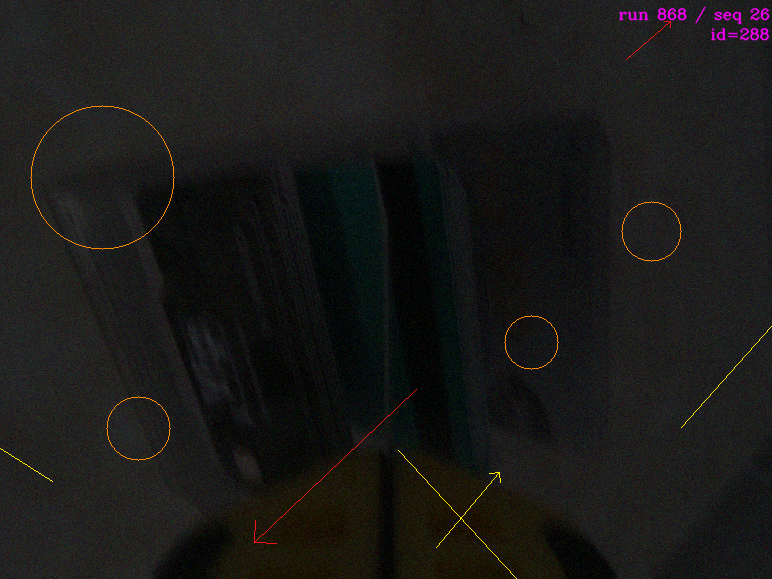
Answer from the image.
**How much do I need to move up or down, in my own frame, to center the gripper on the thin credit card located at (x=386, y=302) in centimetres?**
2 centimeters up

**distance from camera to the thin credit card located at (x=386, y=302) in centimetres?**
12 centimeters

